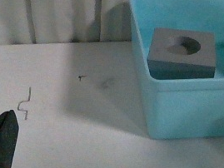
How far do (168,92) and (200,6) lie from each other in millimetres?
260

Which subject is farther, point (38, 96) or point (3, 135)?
point (38, 96)

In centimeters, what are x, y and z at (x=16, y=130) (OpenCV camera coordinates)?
(-2.9, 1.4, 10.5)

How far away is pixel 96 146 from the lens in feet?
1.443

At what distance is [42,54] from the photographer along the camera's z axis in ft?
1.991

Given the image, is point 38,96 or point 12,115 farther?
point 38,96

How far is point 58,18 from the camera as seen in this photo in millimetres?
599

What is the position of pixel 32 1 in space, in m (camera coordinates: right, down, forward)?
(-0.140, -0.144, 0.572)

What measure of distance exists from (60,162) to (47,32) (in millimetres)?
283

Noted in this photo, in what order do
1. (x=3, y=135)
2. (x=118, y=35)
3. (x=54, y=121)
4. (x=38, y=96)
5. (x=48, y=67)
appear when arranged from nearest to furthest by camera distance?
(x=3, y=135) < (x=54, y=121) < (x=38, y=96) < (x=48, y=67) < (x=118, y=35)

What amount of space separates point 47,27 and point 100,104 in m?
0.201

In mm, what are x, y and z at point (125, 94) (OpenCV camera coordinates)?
(21, 15, 520)

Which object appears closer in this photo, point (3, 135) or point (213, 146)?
point (3, 135)

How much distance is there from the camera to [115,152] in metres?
0.432

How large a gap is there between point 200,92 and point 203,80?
1.8 cm

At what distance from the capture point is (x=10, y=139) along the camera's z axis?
98 mm

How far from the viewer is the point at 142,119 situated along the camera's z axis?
478 mm

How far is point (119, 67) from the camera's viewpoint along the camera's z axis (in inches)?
22.72

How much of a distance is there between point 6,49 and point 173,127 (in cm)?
35.5

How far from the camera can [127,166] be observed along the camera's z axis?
1.365ft

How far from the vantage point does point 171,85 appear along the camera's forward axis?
0.375m

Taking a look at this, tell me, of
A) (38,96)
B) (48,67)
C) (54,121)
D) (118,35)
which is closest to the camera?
(54,121)

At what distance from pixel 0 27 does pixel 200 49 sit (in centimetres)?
36.2
